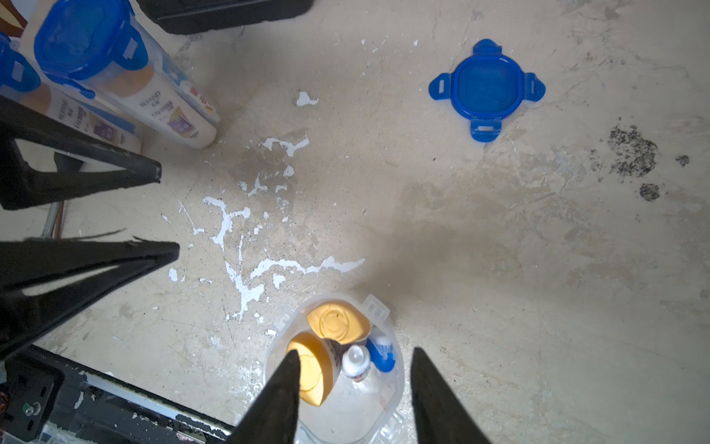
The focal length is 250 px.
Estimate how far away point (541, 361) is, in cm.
24.8
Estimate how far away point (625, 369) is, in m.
0.238
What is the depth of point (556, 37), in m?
0.309
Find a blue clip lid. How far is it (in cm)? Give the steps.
Pixel: (486, 88)
Edge pixels: (459, 113), (516, 63)
Apparent span = √((516 - 459)² + (113 - 63)²) = 76 px
Real span ≈ 9.0 cm
Depth = focal length · real span / apparent span = 250 · 9.0 / 76 = 29.6 cm
